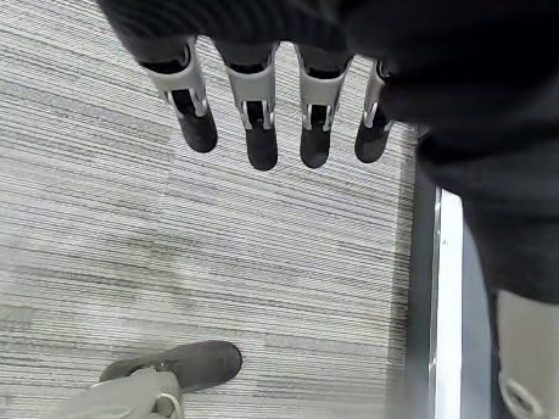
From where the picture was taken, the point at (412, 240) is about 66.8 cm away.
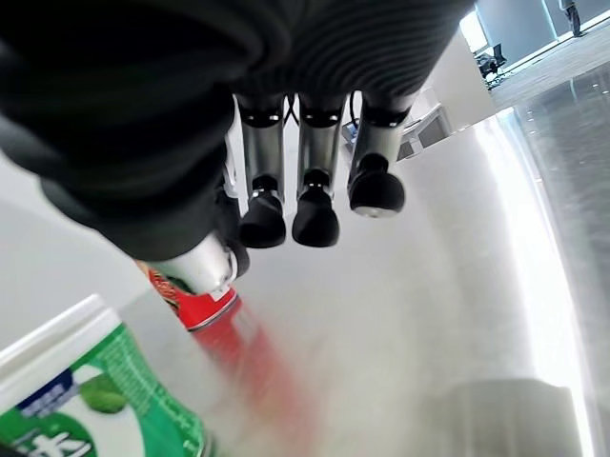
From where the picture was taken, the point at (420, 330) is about 13.2 cm away.
